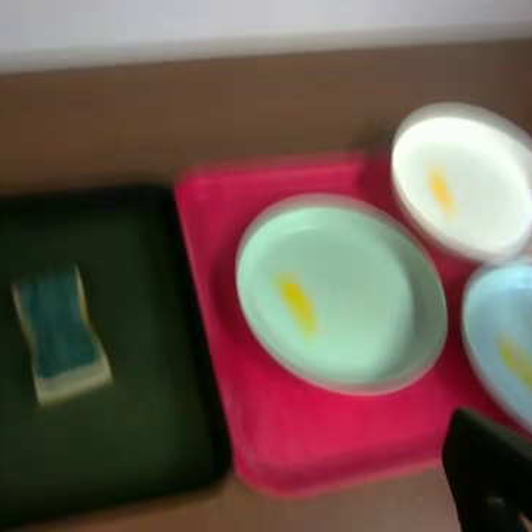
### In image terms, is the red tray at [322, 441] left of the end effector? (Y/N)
N

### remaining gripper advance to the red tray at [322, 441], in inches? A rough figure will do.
8 inches

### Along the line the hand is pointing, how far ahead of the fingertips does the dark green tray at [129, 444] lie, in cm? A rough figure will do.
18 centimeters

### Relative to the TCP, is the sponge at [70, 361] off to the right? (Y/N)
N

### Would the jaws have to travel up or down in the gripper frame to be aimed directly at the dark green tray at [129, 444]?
down

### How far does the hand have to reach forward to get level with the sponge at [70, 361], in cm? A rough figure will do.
21 centimeters

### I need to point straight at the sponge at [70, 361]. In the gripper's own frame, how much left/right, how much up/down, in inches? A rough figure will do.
4 inches to the left, then 6 inches down

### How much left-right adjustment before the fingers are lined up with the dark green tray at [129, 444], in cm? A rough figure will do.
6 centimeters to the left

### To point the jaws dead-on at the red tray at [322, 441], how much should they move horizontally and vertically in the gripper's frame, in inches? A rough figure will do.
3 inches to the right, then 8 inches down

